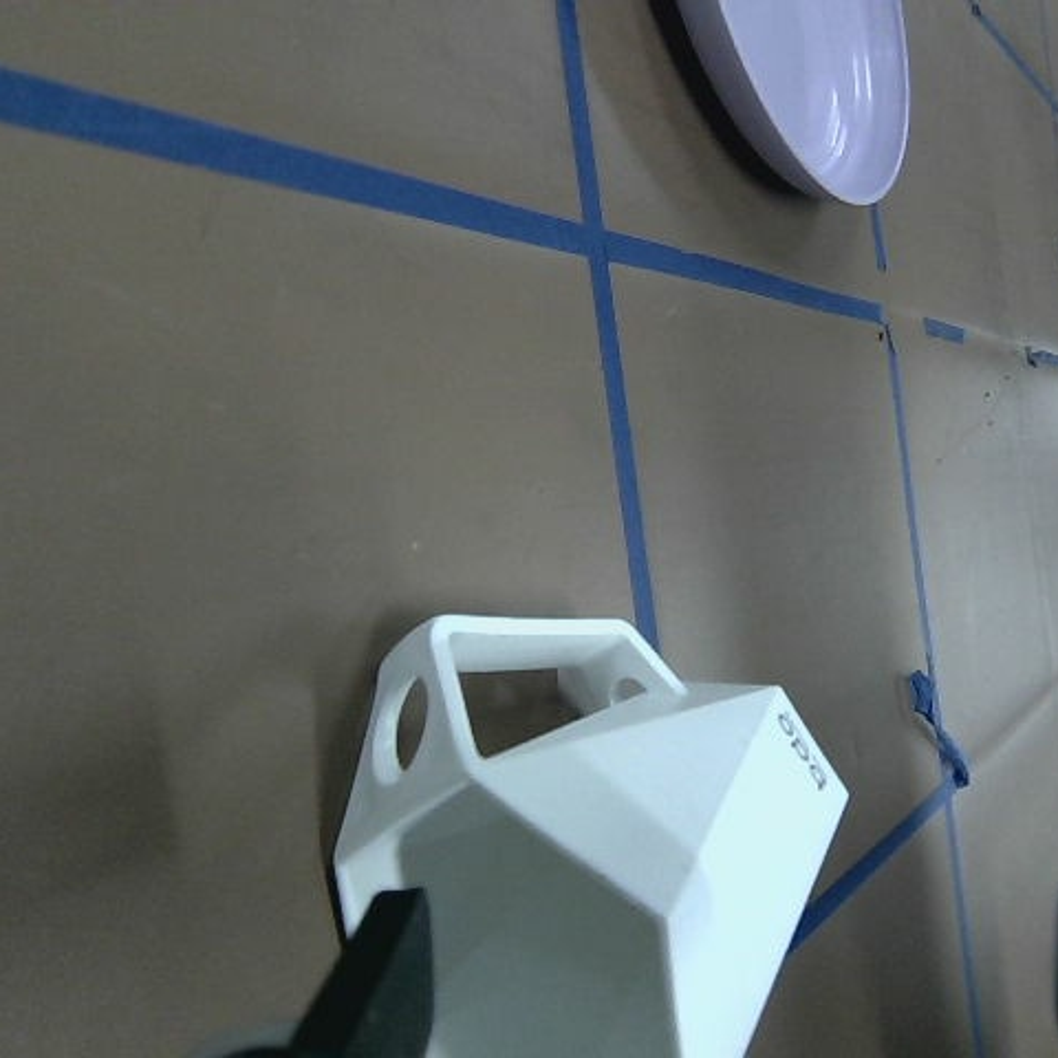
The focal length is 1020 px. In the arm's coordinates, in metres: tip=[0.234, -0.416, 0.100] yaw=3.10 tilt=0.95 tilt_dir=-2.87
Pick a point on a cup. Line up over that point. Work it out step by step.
Cup: at (598, 871)
Going straight down, the gripper lands at: (608, 880)
Offset right in the image ~ -0.001 m
Offset up in the image ~ 0.001 m
Image right, in the arm's axes = (cos(yaw), sin(yaw)) = (cos(3.10), sin(3.10)) = (-0.999, 0.042)
Image up, in the arm's axes = (-sin(yaw), cos(yaw)) = (-0.042, -0.999)
Move = offset right * image right + offset up * image up = -0.001 * (-0.999, 0.042) + 0.001 * (-0.042, -0.999) = (0.001, -0.001) m
New position = tip + move = (0.234, -0.416) + (0.001, -0.001) = (0.235, -0.417) m
Distance to move = sqrt(0.001**2 + (-0.001)**2) = 0.001 m
Lined up before moving (within 0.02 m)? 0.001 < 0.02, so yes
